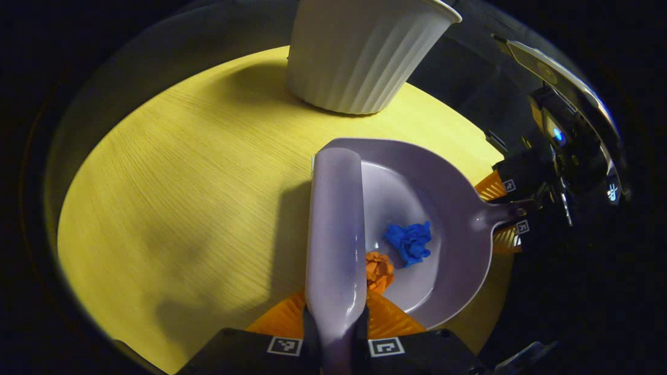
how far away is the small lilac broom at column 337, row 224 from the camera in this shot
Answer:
11.7 cm.
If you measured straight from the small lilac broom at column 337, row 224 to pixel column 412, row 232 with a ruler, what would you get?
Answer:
10.3 cm.
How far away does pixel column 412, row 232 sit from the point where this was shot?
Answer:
18.0 cm.
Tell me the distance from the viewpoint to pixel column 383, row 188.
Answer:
20.2 cm.
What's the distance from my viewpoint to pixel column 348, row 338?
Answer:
7.6 cm.
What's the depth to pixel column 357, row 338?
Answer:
6.6 cm.
